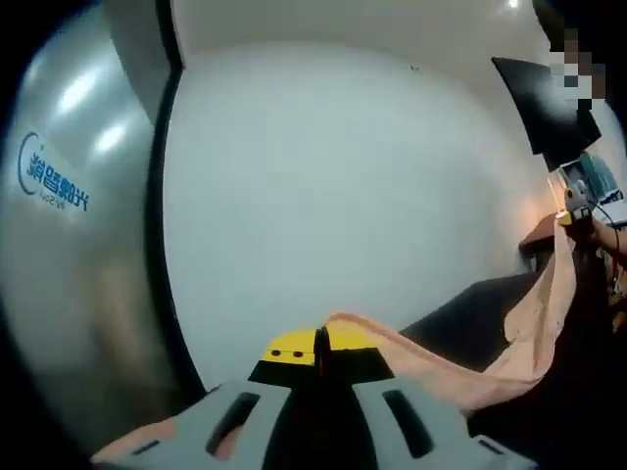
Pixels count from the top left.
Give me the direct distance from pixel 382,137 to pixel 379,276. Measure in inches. 24.0 inches
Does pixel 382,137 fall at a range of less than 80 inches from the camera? yes
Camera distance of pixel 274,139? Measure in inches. 28.7 inches
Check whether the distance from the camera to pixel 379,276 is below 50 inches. yes
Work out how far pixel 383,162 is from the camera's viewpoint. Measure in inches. 31.8 inches
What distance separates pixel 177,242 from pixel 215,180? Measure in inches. 9.8 inches
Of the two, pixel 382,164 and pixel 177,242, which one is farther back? pixel 382,164
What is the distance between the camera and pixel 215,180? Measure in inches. 25.5 inches
